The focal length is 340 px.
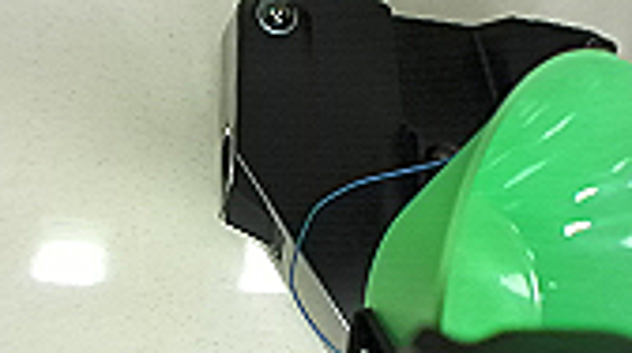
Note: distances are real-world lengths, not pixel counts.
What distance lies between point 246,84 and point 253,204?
158 millimetres

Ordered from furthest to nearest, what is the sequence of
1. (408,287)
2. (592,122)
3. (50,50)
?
(50,50)
(592,122)
(408,287)

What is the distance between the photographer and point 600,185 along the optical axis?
17.0 cm

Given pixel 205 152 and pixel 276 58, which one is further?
pixel 205 152

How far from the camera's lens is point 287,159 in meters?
0.435

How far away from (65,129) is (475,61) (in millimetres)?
769

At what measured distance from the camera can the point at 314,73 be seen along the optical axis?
469mm

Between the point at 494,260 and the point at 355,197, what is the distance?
0.813 feet

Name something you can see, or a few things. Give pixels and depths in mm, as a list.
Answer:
- pale glossy floor [103,140]: 675 mm
- bright green bowl [528,215]: 184 mm

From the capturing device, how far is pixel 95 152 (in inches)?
26.36

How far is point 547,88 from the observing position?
0.504 feet

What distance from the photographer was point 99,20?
681 mm

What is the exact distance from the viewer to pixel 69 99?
66.8 centimetres

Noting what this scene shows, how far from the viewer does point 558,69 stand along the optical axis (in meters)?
0.145

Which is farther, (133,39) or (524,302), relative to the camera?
(133,39)

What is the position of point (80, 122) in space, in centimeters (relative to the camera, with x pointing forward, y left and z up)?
(67.0, 46.2, 10.8)

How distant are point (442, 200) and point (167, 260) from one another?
0.674 metres

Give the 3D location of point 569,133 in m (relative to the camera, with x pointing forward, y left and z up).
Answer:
(0.170, -0.127, 0.022)
